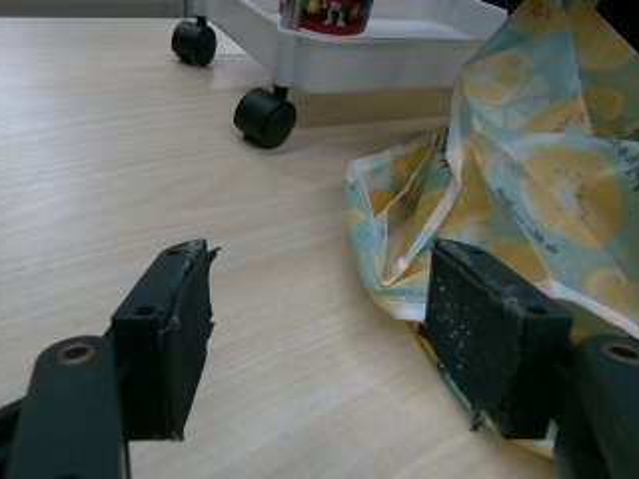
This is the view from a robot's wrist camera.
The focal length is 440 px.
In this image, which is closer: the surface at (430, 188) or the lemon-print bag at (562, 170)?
the lemon-print bag at (562, 170)
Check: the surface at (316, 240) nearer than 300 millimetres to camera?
yes
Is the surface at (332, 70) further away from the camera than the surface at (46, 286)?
yes
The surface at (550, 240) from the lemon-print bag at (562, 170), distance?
36 millimetres
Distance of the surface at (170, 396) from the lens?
70 millimetres
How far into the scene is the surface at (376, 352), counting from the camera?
186 millimetres
